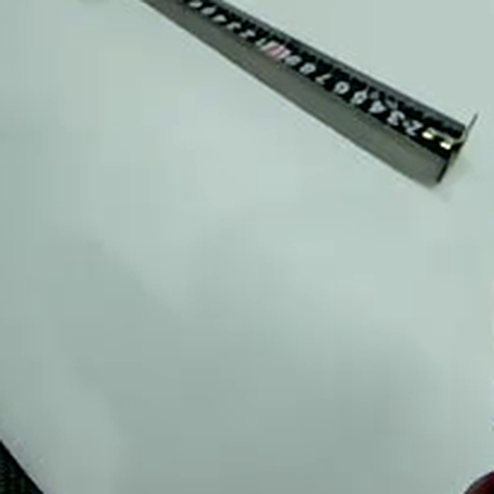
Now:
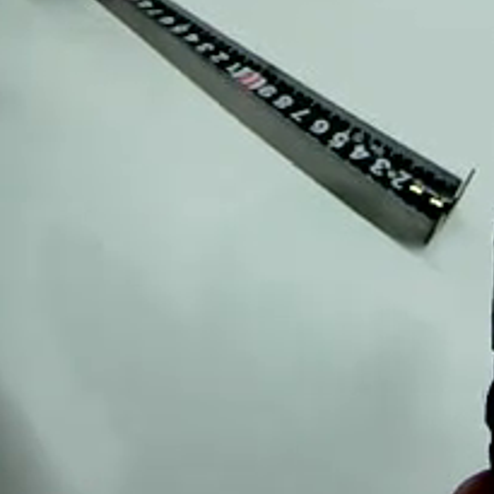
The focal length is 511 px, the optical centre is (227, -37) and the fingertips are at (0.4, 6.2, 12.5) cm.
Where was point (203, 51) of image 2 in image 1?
[231, 30]
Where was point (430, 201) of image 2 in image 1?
[440, 144]
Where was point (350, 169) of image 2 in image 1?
[370, 121]
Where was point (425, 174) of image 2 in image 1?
[435, 123]
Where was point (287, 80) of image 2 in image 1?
[309, 50]
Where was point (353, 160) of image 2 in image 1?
[372, 113]
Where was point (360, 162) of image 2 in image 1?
[378, 115]
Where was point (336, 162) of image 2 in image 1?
[356, 116]
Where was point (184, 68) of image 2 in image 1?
[213, 44]
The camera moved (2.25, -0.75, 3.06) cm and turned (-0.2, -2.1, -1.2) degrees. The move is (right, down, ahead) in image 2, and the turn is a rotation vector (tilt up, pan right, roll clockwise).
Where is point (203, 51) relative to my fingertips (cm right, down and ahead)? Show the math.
In image 1: (231, 30)
Lens distortion: small
Corrected for the turn = (231, 30) rotated by (0.2, 2.1, 1.2) degrees = (248, 29)
Disparity in x = 248 - 203 = 45 px
Pixels from centre = 248 - 227 = 21 px
Depth = (focal length × move right - pixels from centre × move ahead) / disparity = (511 × 2.25 - 21 × 3.06) / 45 = (1149.75 - 64.26) / 45 = 1085.49 / 45 = 24.1 cm
Right of the camera = (x - centre x) × depth / focal length = (203 - 227) × 24.1 / 511 = -1.1 cm
Down from the camera = (y - centre y) × depth / focal length = (51 - (-37)) × 24.1 / 511 = 4.2 cm
Offset = (right, down, depth) - fingertips = (-1.1, 4.2, 24.1) - (0.4, 6.2, 12.5) = (-1.5, -2.0, 11.6) cm
Between the fingers? no
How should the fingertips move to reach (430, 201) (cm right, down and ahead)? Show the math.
In image 1: (440, 144)
Lens distortion: too large to triangulate
Estimated depth ≈ 15.6 cm
Right of the camera ≈ 7.2 cm
Down from the camera ≈ 8.4 cm
Offset = (right, down, depth) - fingertips = (7.2, 8.4, 15.6) - (0.4, 6.2, 12.5) = (6.8, 2.2, 3.1) cm
Between the fingers? no
